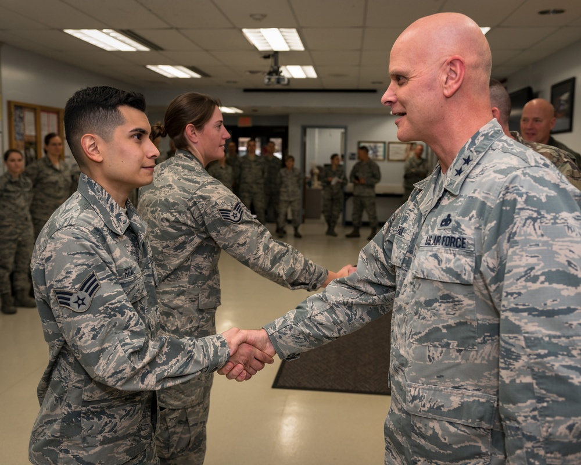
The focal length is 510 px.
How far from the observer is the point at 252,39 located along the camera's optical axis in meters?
6.97

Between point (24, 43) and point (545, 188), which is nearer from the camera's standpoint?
point (545, 188)

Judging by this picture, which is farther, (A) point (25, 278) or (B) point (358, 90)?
(B) point (358, 90)

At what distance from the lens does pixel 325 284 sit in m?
2.33

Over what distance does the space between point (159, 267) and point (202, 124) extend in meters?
0.67

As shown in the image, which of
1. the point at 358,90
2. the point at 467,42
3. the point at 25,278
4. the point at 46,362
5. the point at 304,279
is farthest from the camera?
the point at 358,90

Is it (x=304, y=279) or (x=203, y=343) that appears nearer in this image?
(x=203, y=343)

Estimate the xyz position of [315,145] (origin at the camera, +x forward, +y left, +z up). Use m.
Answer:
(13.94, -0.67, 2.38)

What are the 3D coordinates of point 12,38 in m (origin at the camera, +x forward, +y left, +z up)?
(6.89, 3.74, 2.61)

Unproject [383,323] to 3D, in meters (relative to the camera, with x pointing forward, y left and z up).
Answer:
(5.00, -0.90, -0.89)

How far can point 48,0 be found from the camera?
17.4 feet

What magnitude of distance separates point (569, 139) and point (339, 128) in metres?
7.25

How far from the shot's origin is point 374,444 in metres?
2.78

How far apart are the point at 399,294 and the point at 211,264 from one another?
1.06 m

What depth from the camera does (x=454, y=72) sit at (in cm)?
122

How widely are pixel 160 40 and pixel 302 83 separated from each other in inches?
163

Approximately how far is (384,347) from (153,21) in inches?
181

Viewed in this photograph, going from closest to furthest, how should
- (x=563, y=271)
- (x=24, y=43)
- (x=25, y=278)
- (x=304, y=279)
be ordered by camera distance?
(x=563, y=271)
(x=304, y=279)
(x=25, y=278)
(x=24, y=43)

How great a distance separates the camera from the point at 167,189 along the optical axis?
2.12 meters

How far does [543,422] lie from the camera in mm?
955

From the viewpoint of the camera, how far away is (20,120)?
7.45 meters

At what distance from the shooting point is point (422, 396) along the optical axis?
3.89ft

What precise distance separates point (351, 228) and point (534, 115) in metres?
9.32
